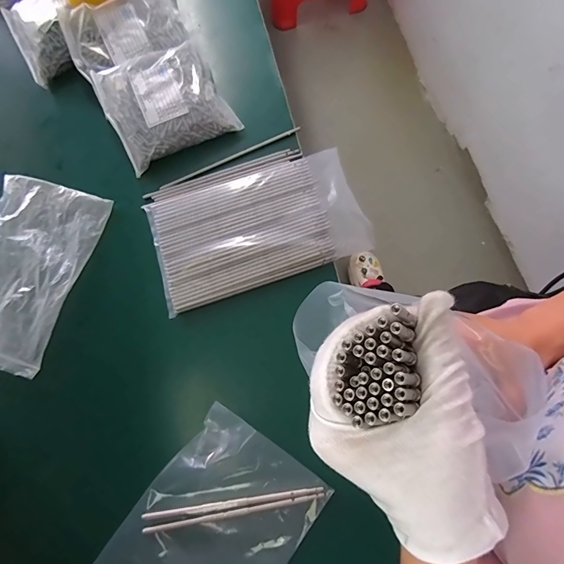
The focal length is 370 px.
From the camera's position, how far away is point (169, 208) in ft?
1.892

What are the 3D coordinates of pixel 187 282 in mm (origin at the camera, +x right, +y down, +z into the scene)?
(-141, 1, 549)

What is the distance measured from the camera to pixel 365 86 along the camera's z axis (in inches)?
60.22

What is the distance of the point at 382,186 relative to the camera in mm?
1436

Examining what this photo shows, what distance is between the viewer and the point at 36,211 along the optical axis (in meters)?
0.594

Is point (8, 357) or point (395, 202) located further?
point (395, 202)

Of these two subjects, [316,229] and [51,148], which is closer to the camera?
[316,229]

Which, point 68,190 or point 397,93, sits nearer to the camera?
point 68,190

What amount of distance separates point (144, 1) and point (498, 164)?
0.995 m

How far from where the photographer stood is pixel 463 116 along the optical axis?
3.936 feet

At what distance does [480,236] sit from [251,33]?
3.400 feet

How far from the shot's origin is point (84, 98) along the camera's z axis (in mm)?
679

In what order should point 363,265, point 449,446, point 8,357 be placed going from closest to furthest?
1. point 449,446
2. point 8,357
3. point 363,265

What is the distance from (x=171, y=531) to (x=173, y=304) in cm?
30.5

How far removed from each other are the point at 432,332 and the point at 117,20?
71.3cm

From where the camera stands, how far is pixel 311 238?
54.7 cm

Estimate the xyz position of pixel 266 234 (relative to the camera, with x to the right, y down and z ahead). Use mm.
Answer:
(-23, -72, 551)

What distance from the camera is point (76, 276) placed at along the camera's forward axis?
56.6 centimetres

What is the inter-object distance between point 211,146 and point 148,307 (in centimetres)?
29.3

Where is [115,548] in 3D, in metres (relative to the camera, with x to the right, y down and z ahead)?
(-0.217, 0.347, 0.476)

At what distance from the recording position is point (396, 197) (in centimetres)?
142.4

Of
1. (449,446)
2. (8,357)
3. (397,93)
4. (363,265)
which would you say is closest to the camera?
(449,446)

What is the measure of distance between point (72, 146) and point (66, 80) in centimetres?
12.6
